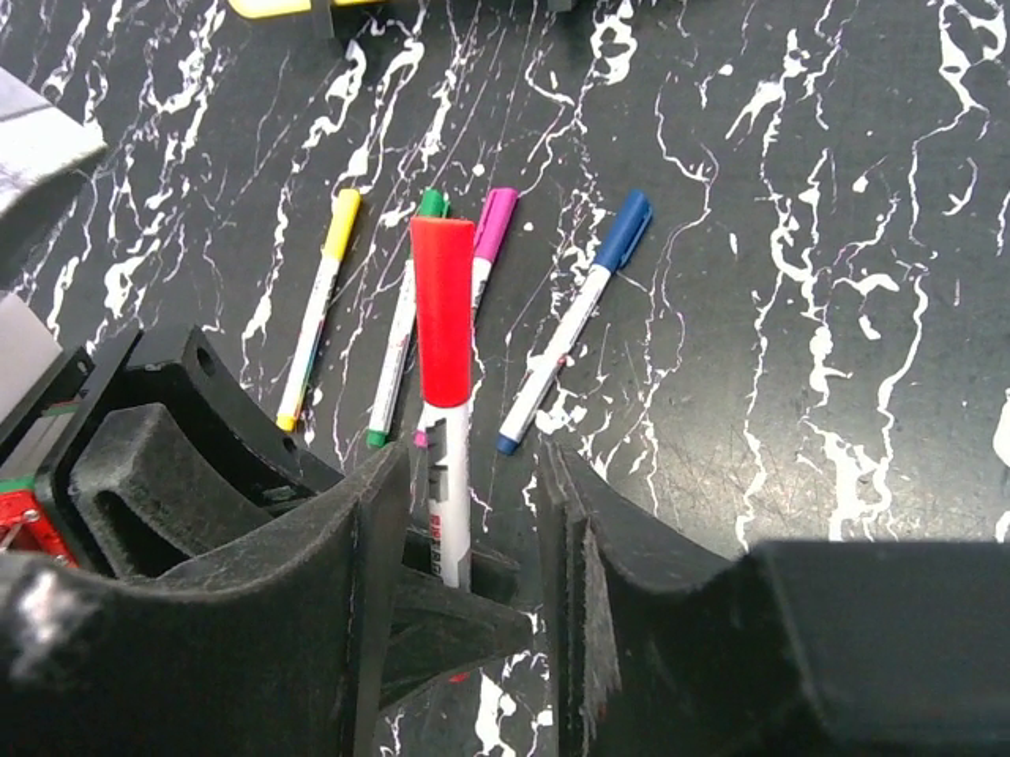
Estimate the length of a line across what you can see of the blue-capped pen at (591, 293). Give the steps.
Actual size ≈ 13.9 cm
Edge pixels: (503, 453), (645, 198)
Size in pixels = √((645 − 503)² + (453 − 198)²) = 292 px
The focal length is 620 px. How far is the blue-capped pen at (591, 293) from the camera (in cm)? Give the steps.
Distance = focal length × actual size ÷ size in pixels = 620 × 13.9 ÷ 292 = 29.5 cm
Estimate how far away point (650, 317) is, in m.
0.291
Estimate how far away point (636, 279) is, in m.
0.298
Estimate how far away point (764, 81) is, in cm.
30.2
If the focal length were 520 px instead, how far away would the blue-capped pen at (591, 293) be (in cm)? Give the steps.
Distance = focal length × actual size ÷ size in pixels = 520 × 13.9 ÷ 292 = 24.8 cm
